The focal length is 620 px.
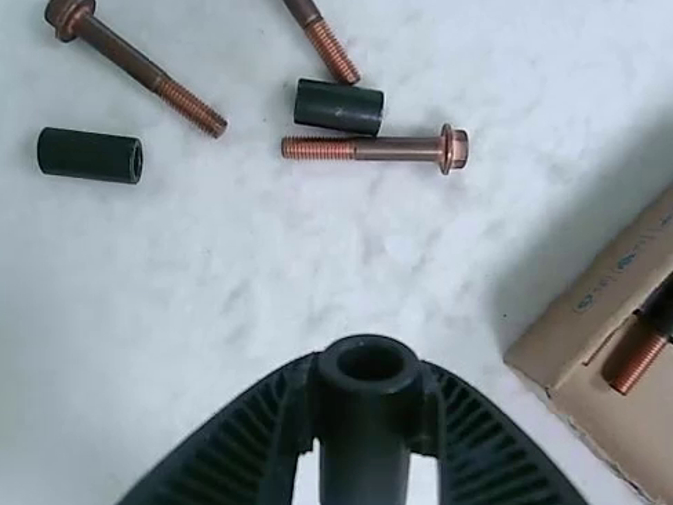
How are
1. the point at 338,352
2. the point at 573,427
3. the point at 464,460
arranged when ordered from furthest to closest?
the point at 573,427
the point at 338,352
the point at 464,460

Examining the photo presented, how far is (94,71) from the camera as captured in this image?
0.247 metres

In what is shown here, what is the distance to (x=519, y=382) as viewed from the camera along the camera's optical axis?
0.259 meters

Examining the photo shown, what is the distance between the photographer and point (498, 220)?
0.833 ft

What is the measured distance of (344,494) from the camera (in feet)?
0.410

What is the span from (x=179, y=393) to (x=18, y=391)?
0.059m

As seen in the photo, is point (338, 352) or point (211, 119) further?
point (211, 119)

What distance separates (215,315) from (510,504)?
18.3 centimetres

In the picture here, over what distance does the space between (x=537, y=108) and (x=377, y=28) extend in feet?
0.235

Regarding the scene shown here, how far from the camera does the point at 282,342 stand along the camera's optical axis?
25.3cm

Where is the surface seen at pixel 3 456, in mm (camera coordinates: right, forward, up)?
(-127, 246, -78)

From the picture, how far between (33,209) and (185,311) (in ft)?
0.221

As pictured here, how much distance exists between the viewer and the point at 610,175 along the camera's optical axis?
254mm

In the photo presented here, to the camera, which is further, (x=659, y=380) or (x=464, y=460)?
(x=659, y=380)

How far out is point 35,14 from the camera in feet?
0.807

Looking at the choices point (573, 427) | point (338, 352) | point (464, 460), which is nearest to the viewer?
point (464, 460)

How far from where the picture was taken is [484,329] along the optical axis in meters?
0.257

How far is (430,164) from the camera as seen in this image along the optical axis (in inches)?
9.90

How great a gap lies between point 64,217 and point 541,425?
8.33 inches

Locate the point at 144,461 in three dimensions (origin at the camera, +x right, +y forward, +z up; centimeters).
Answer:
(-7.6, 25.0, -8.3)

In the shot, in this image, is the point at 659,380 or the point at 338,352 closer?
the point at 338,352

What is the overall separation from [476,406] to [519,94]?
0.577 feet

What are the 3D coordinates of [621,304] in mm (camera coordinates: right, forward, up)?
(101, 213, -18)
